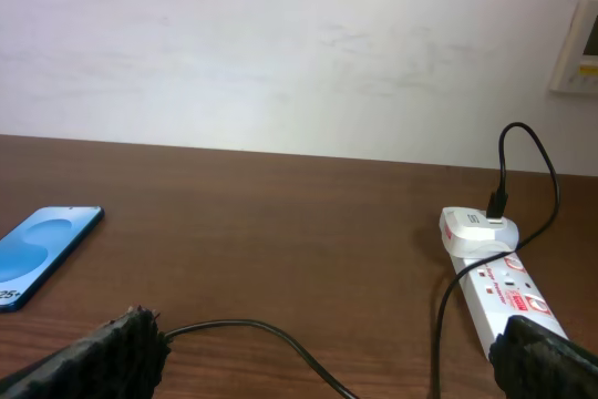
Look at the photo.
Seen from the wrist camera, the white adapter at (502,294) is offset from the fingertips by 14.9 cm right.
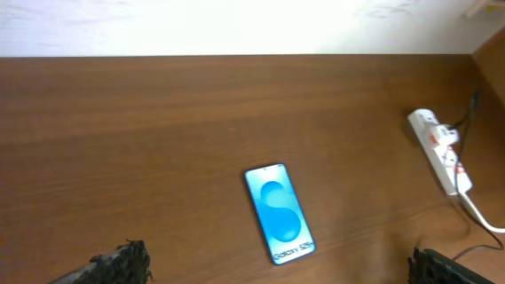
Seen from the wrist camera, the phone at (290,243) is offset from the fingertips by 1.0 cm right.
